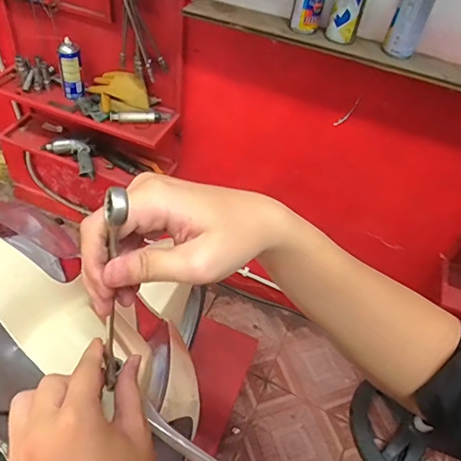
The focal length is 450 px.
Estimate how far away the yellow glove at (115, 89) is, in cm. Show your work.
Edges: (87, 91), (147, 91)
True size ≈ 17.4 cm
Size in the image = 147 - 87 = 60 px
Distance from the camera = focal length × true size / size in the image = 450 × 17.4 / 60 = 130.5 cm
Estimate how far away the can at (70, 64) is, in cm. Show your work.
Edges: (66, 36), (75, 100)
True size ≈ 19.0 cm
Size in the image = √((75 - 66)² + (100 - 36)²) = 65 px
Distance from the camera = focal length × true size / size in the image = 450 × 19.0 / 65 = 131.5 cm
